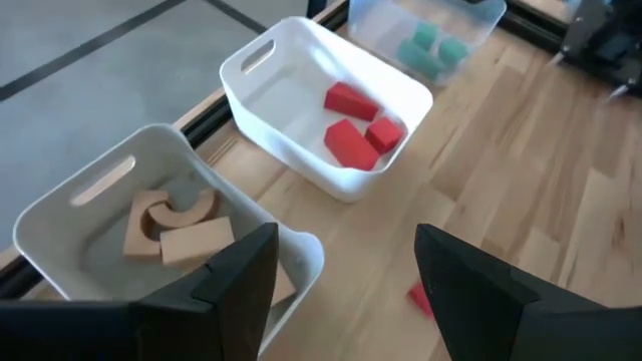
Query: To grasp the plain wood block at [193, 242], what opening width is needed?
Result: About 1.2 in
Query: Does the plain wood block at [193, 242] or the green block at [453, 49] sit farther from the camera?
Result: The green block
Query: In the real world, how long is the plain wood block at [193, 242]?
Result: About 2.4 in
